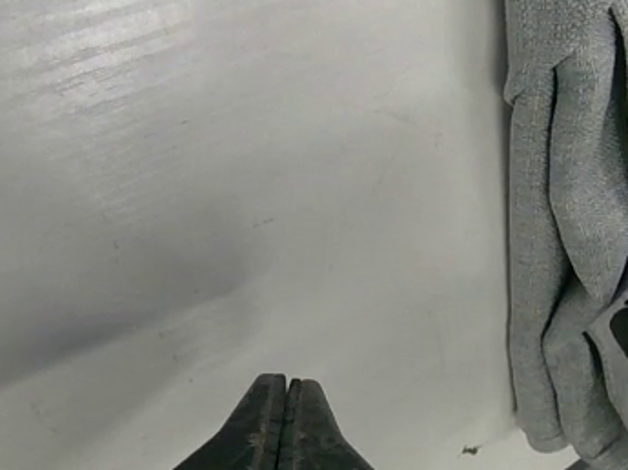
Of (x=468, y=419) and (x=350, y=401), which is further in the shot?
(x=468, y=419)

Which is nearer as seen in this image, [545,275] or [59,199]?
[59,199]

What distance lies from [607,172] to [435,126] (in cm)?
5.4

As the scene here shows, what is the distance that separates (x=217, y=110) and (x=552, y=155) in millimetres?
97

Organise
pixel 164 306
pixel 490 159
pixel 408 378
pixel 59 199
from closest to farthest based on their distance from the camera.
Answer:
pixel 59 199 < pixel 164 306 < pixel 490 159 < pixel 408 378

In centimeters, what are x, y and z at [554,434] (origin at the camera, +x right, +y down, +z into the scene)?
(9.4, 7.8, 27.2)

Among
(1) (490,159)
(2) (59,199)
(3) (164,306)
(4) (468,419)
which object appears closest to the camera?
(2) (59,199)

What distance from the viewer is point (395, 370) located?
0.219m

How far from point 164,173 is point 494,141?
0.096 meters

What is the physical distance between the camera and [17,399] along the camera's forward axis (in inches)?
5.64

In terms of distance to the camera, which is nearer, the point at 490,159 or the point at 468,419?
the point at 490,159

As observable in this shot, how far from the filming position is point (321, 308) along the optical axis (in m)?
0.186

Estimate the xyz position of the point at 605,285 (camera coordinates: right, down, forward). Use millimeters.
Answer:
(90, 16, 219)

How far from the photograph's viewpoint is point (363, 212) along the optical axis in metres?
0.179

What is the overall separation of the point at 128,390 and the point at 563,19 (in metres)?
0.128

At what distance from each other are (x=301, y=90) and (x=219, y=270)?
4.3 cm

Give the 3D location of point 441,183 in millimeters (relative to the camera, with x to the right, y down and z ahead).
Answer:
(34, -13, 191)

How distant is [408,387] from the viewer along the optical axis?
8.93 inches

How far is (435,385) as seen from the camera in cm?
23.7

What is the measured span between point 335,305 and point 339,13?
0.244 feet

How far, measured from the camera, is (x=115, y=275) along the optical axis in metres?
0.145

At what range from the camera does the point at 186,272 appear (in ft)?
0.507

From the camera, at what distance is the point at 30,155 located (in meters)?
0.124
